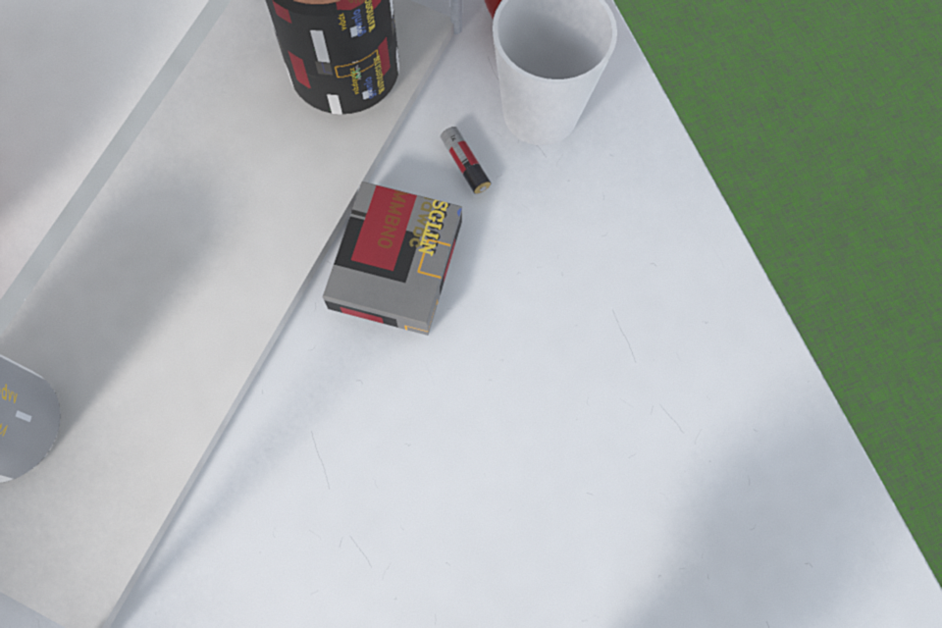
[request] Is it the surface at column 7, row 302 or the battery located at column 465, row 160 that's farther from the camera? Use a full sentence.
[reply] Of the surface at column 7, row 302 and the battery located at column 465, row 160, the more remote from the camera is the battery located at column 465, row 160.
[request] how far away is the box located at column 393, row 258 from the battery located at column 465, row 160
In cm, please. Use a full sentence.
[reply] The box located at column 393, row 258 lies at a distance from the battery located at column 465, row 160 of about 9.3 cm.
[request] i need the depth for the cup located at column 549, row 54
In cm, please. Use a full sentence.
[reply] The distance between the lens and the cup located at column 549, row 54 is 60.9 cm.
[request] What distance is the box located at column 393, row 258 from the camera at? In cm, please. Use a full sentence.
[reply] The depth of the box located at column 393, row 258 is 56.4 cm.
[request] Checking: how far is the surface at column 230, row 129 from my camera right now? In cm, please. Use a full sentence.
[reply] The surface at column 230, row 129 lies at roughly 60.9 cm from the camera.
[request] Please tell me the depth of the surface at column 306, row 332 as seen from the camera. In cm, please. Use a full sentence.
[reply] The depth at the surface at column 306, row 332 is 57.6 cm.
